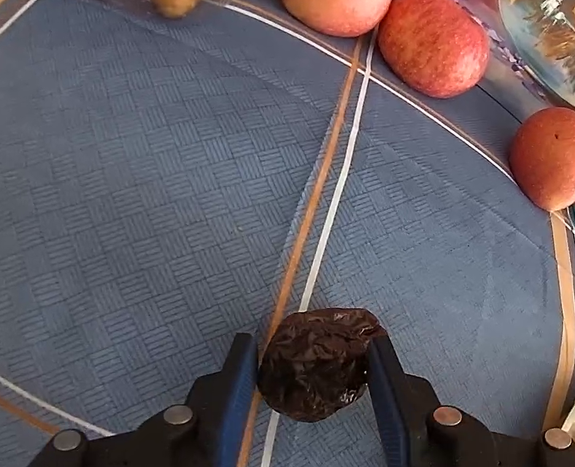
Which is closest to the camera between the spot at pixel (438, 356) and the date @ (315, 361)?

That would be the date @ (315, 361).

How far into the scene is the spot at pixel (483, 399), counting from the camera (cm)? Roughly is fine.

17 centimeters, roughly.

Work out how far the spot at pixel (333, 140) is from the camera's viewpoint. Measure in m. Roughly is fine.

Roughly 0.18 meters from the viewpoint.

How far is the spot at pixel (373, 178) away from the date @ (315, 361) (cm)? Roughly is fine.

roughly 10 centimeters

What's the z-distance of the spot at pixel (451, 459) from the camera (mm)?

62 millimeters, roughly.

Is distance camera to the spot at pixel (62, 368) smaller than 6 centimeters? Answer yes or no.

no

